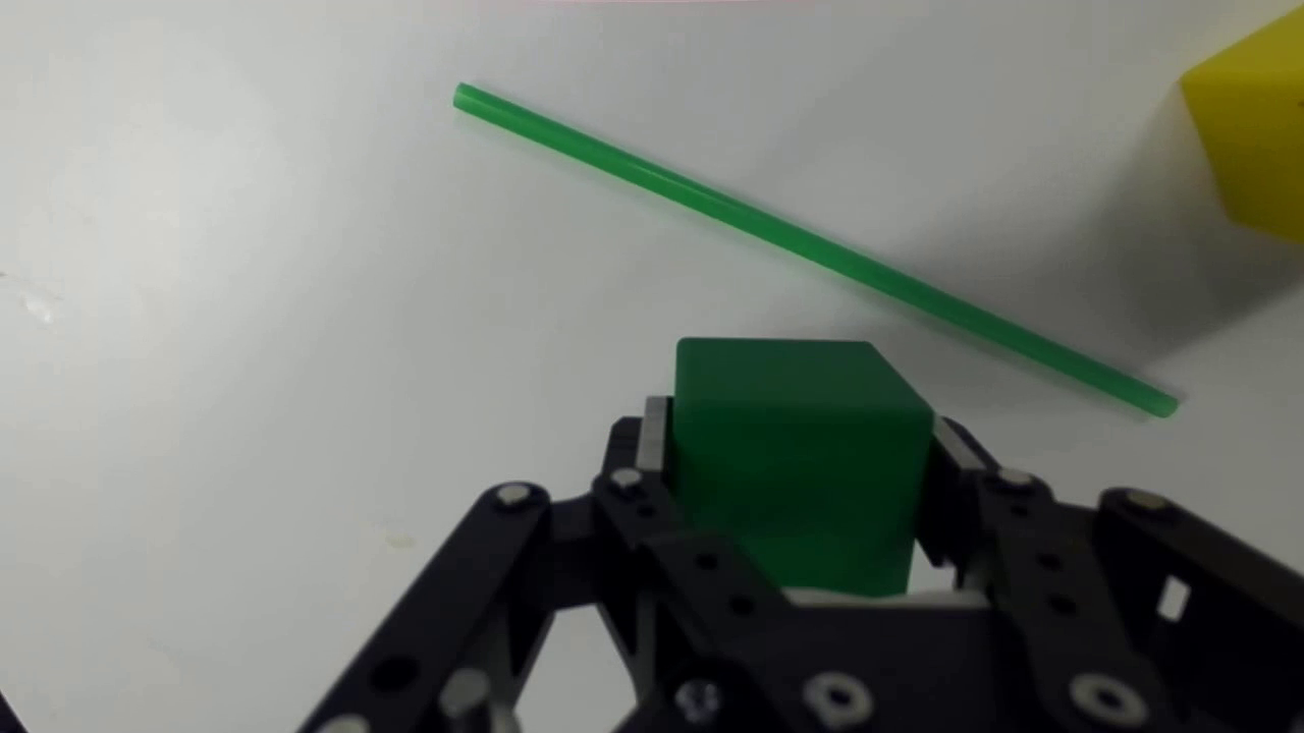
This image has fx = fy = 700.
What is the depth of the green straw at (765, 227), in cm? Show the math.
Physical size ~ 25.3 cm
Endpoints: (456, 91), (1176, 409)
Apparent size = sqrt((1176 - 456)**2 + (409 - 91)**2) = 787 px
Distance from the camera = focal length * physical size / apparent size = 700 * 25.3 / 787 = 22.5 cm
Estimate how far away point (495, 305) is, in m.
0.247
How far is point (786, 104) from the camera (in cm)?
20.8
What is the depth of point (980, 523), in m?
0.110
